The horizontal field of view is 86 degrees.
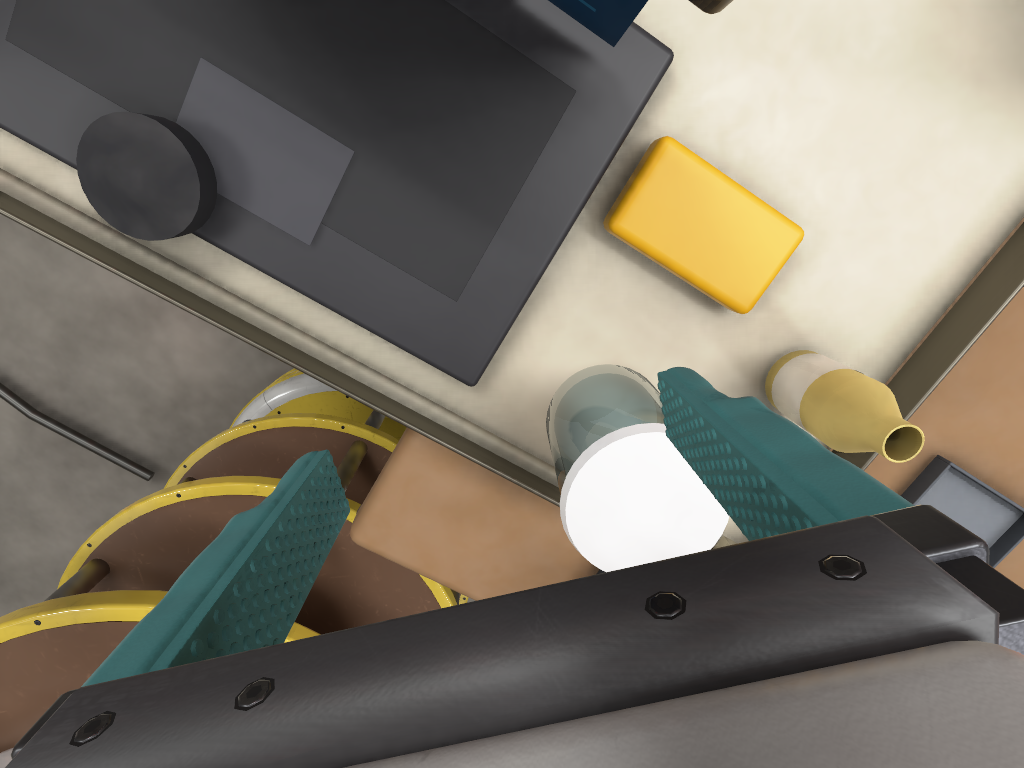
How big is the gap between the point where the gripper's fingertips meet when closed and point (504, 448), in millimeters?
317

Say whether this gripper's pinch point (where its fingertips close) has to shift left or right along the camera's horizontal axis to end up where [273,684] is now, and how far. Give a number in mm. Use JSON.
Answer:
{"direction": "left", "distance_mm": 25}

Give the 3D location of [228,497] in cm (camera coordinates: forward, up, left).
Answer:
(70.1, -14.5, 36.1)

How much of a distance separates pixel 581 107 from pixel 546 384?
0.224m

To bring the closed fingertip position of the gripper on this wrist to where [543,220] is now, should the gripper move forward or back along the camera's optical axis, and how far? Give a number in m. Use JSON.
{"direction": "forward", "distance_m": 0.246}

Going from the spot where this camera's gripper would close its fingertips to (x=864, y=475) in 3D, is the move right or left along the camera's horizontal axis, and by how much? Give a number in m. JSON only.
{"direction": "right", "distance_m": 0.067}

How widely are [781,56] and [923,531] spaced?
0.459 metres

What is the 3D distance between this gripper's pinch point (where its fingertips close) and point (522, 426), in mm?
324

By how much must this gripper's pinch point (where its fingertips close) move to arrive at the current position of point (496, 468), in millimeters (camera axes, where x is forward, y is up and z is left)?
(290, -53, 9)

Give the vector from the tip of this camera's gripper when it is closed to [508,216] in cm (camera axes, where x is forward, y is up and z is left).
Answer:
(24.5, 15.1, -0.2)

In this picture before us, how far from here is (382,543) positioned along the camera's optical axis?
55.6 cm

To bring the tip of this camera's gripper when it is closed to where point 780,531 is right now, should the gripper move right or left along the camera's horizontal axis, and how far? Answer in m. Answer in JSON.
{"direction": "right", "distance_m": 0.056}

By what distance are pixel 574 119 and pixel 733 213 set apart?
14.0 cm

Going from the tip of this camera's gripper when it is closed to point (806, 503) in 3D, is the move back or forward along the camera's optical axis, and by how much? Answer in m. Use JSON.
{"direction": "back", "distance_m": 0.090}

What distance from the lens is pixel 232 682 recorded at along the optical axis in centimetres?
6.9

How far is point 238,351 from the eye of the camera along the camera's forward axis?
1.327 m

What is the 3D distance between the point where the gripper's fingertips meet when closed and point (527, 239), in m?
0.285

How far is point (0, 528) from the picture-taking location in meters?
1.458

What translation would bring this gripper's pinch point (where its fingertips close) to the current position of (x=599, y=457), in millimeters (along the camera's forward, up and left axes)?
(160, -26, -59)

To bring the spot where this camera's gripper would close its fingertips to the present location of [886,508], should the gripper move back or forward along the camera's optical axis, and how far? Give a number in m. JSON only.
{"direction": "back", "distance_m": 0.097}
